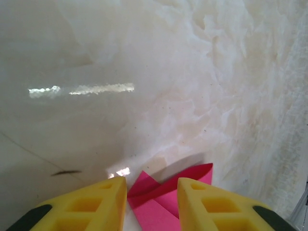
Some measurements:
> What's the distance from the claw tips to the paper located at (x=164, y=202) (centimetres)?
3.2 centimetres
